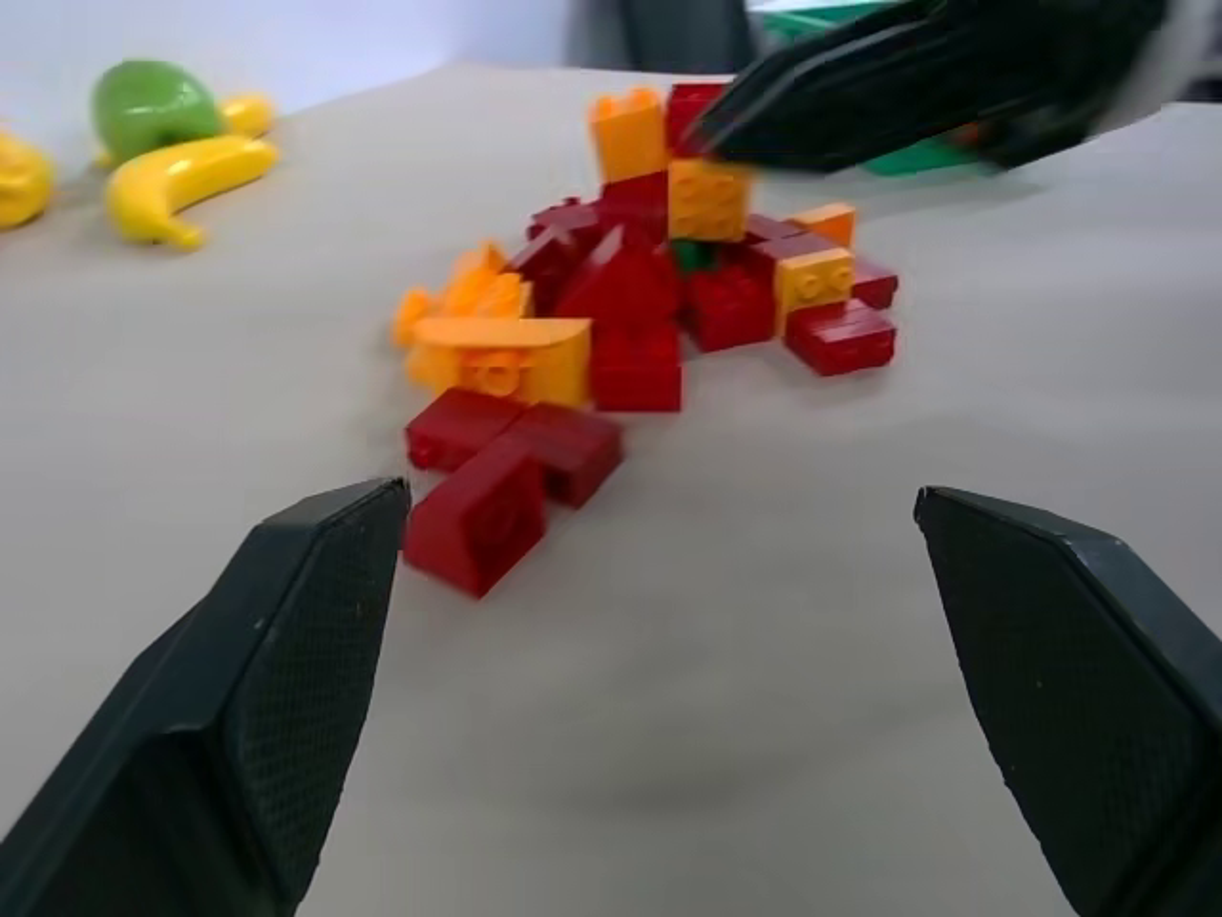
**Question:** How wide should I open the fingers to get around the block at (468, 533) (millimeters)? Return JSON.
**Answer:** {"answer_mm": 41}

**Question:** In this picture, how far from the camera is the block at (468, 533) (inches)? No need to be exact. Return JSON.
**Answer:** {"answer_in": 7}

